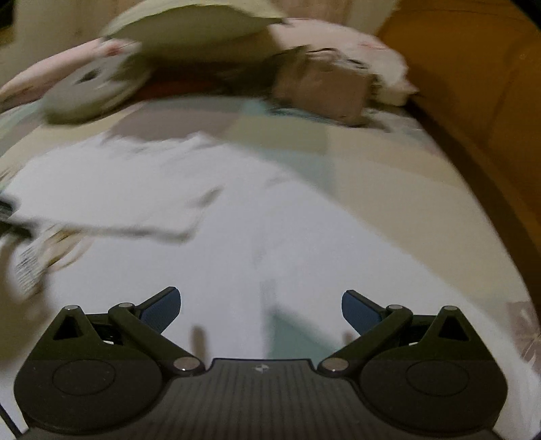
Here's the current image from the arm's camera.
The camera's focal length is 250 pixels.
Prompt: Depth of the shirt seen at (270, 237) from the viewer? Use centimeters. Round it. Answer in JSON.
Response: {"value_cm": 24}

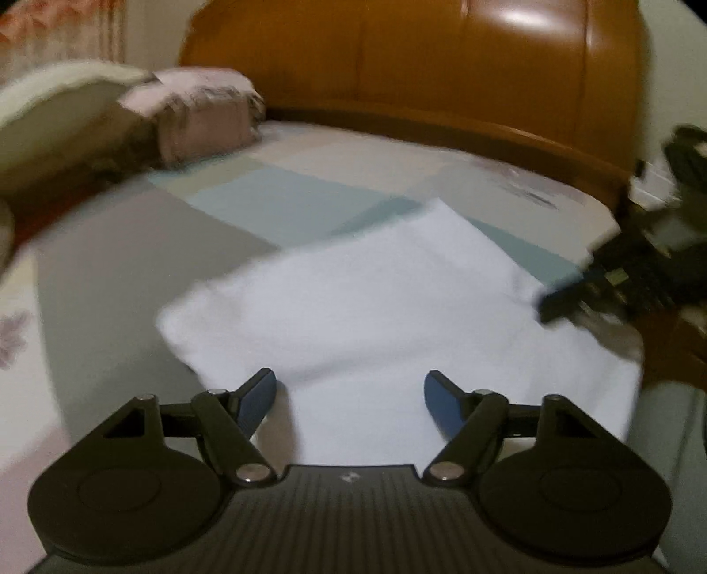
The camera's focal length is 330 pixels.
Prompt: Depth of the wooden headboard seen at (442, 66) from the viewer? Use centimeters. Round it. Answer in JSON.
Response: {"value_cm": 55}

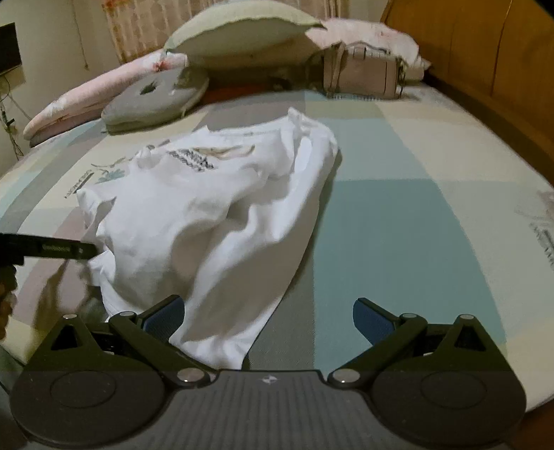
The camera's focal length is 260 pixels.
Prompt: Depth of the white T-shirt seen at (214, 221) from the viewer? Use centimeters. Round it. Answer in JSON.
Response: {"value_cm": 19}

